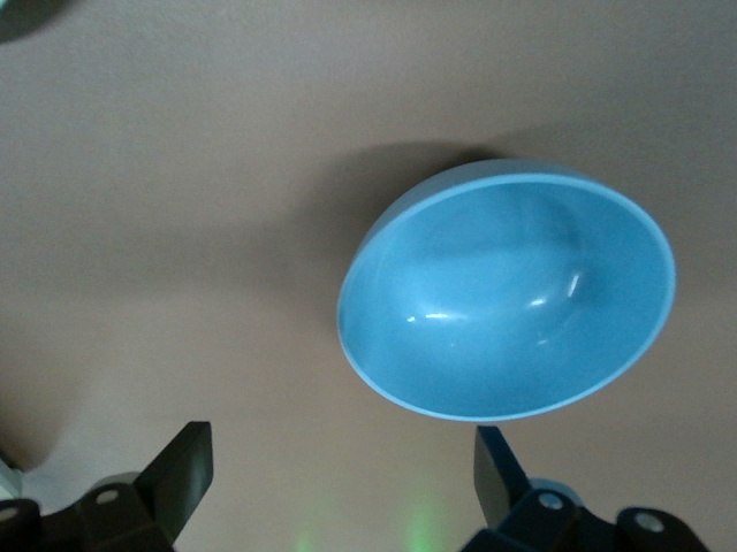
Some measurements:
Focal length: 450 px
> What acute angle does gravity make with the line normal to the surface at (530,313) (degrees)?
33°
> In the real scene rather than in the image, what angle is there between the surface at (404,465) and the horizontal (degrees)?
0°
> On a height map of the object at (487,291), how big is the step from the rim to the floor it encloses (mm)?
44 millimeters
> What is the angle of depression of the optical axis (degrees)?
52°
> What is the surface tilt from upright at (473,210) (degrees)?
83°
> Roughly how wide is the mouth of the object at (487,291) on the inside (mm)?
129 millimeters
